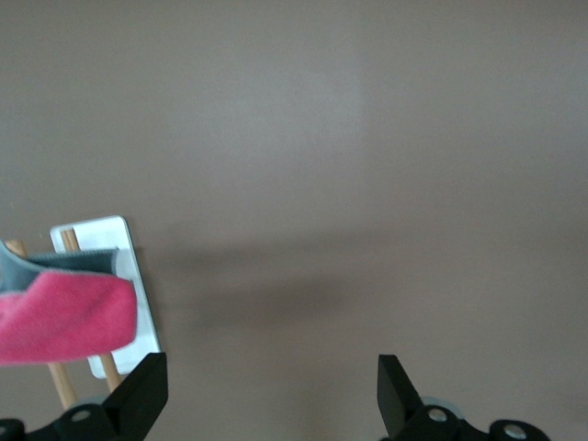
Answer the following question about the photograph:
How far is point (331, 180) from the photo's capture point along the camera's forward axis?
0.525 m

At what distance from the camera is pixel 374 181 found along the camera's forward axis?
52.9 centimetres

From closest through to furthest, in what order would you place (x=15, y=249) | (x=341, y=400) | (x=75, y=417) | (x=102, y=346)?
(x=75, y=417) → (x=15, y=249) → (x=102, y=346) → (x=341, y=400)

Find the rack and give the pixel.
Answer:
(139,308)

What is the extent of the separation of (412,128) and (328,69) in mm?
148

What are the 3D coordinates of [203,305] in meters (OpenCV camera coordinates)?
(-0.144, 0.125, 0.548)

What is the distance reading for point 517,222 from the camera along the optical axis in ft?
1.817

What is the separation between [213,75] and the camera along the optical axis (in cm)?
49.0

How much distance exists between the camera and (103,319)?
17.10 inches

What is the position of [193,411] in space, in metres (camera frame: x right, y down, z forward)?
(-0.170, 0.307, 0.581)

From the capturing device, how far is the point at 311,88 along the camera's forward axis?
0.500 meters

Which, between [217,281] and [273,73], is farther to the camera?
[217,281]

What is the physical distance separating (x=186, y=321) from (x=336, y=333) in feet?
0.780

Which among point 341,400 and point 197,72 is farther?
point 341,400

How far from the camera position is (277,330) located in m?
0.563

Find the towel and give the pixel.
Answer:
[64, 317]

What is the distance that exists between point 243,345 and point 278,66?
422 millimetres

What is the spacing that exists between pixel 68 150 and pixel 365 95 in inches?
16.78

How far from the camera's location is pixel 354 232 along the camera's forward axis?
541mm
